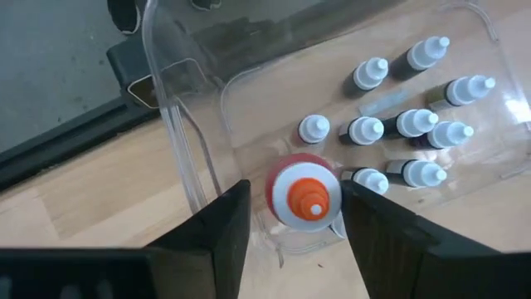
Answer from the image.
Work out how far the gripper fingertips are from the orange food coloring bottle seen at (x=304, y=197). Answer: ~0.6 in
